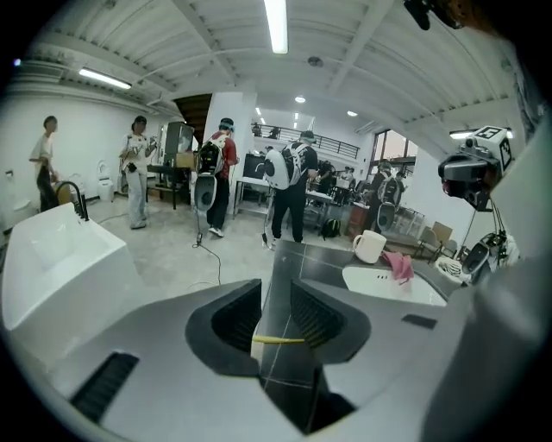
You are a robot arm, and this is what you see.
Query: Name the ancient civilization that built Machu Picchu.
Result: Machu Picchu was built by the Inca civilization.
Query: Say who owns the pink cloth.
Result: I can't tell from the photo who owns the pink cloth.
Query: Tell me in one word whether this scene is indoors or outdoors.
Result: Indoors
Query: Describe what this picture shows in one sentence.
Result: A fisheye view past a gripper's dark jaws shows a white room with several people standing around, some wearing bulky packs on their backs, and a tiled counter with a pale mug and a pink cloth by a white basin.
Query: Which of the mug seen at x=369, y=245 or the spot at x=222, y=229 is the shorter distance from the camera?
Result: the mug seen at x=369, y=245
